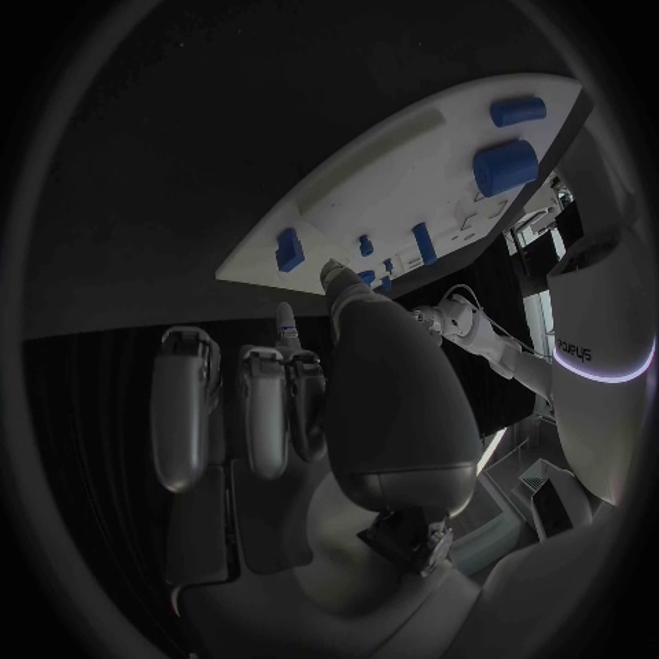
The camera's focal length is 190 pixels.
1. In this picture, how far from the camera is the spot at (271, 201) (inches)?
4.8 in
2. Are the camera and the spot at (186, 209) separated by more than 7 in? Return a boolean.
false
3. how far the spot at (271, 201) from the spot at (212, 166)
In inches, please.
1.9 in
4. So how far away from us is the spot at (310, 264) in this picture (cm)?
22.8 cm
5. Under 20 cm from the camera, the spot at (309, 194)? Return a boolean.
true
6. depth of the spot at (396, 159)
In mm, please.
92 mm
